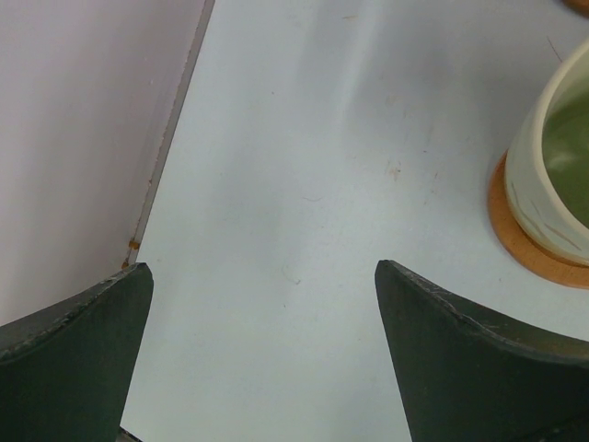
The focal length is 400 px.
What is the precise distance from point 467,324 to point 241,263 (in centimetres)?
19.8

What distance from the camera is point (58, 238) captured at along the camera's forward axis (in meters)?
0.29

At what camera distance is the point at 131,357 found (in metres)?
0.12

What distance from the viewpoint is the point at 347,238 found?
0.818ft

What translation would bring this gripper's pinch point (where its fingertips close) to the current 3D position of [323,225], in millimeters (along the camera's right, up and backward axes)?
(31, 17, -107)

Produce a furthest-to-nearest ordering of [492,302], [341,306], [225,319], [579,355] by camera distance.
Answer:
[225,319]
[341,306]
[492,302]
[579,355]

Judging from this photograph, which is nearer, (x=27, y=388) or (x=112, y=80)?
(x=27, y=388)

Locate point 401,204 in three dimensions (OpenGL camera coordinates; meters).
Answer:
(0.063, 0.010, -0.241)

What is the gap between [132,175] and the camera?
1.076 feet

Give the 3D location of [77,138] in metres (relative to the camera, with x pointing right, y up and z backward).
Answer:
(-0.158, 0.060, -0.277)

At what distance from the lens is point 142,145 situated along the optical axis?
328mm

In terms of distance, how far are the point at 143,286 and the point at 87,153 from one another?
196 millimetres

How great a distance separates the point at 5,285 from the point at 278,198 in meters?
0.20

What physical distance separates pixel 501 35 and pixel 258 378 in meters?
0.25

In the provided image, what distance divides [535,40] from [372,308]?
0.17 metres

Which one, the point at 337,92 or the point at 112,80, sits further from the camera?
the point at 112,80

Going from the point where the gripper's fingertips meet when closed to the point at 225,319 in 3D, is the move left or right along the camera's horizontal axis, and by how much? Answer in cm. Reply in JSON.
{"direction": "left", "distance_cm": 3.5}

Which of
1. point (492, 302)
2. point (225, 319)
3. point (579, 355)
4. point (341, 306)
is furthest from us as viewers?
point (225, 319)

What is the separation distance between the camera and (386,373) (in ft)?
0.77

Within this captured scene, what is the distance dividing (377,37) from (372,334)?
0.610 ft

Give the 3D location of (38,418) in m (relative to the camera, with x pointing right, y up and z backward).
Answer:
(-0.050, -0.039, -0.073)

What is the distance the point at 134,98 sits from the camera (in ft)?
1.01

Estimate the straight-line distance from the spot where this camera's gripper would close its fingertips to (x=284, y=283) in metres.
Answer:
0.11

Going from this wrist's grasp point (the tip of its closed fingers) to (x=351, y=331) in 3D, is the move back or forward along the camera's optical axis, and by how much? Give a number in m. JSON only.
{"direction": "forward", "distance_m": 0.094}

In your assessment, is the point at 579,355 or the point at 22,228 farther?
the point at 22,228

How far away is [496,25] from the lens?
0.23 m

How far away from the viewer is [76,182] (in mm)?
286
